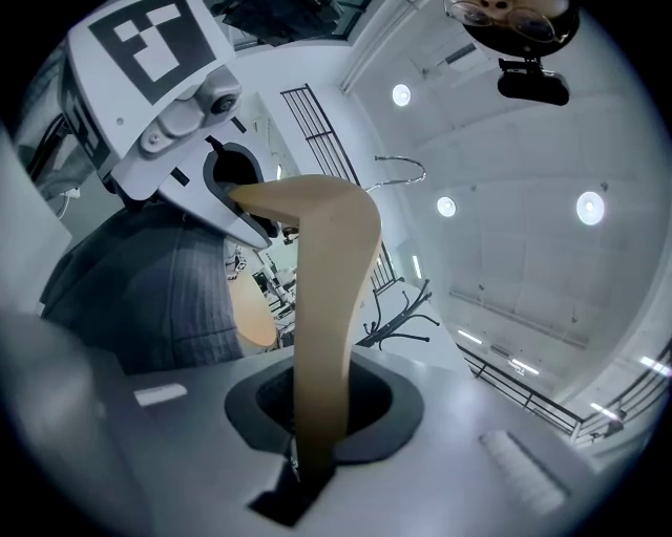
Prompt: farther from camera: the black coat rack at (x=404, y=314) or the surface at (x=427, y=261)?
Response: surface at (x=427, y=261)

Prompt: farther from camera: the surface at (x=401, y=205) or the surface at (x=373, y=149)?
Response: surface at (x=401, y=205)

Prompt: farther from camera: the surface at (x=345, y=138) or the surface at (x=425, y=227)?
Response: surface at (x=425, y=227)

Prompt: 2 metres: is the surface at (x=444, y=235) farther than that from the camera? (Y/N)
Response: Y.

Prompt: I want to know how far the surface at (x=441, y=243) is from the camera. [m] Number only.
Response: 5.39

